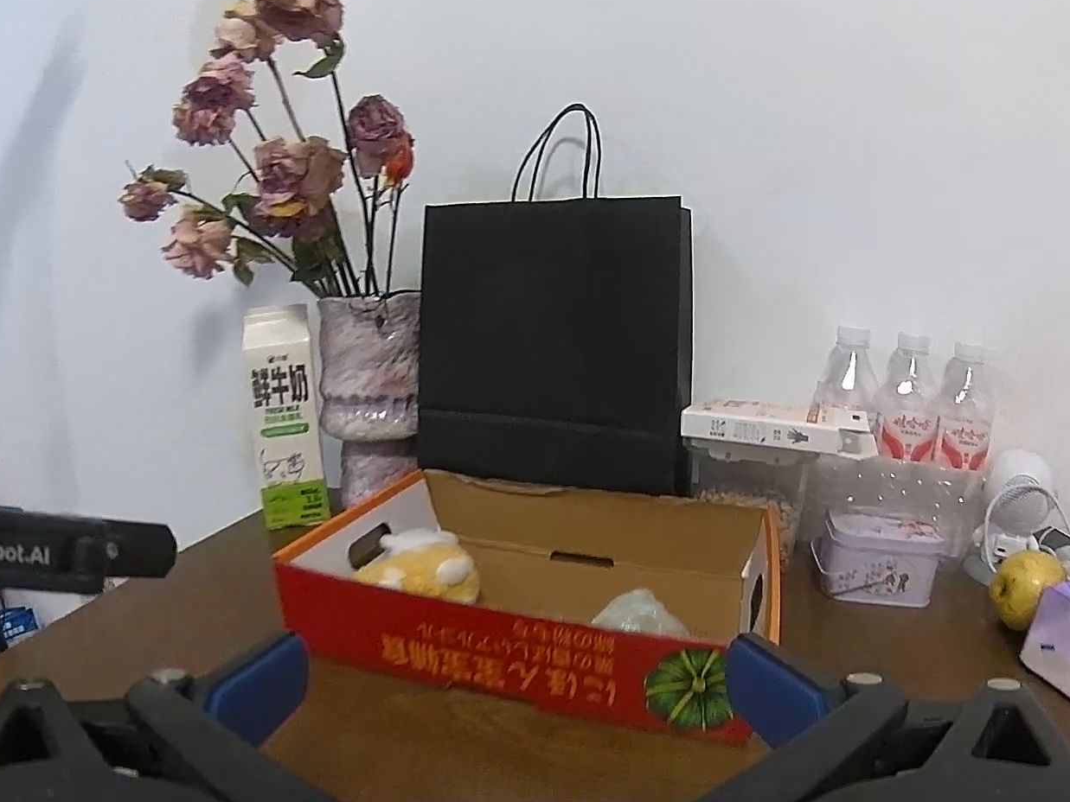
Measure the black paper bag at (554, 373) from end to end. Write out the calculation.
Actual size ≈ 25.8 cm
Endpoints: (552, 485), (559, 200)
Size in the image = √((559 − 552)² + (485 − 200)²) = 285 px
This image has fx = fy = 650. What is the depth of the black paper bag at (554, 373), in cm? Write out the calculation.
Distance = focal length × actual size ÷ size in the image = 650 × 25.8 ÷ 285 = 58.8 cm
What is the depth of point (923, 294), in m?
0.52
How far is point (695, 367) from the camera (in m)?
0.63
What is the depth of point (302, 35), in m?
0.38
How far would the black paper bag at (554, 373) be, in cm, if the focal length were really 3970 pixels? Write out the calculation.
Distance = focal length × actual size ÷ size in the image = 3970 × 25.8 ÷ 285 = 359.4 cm
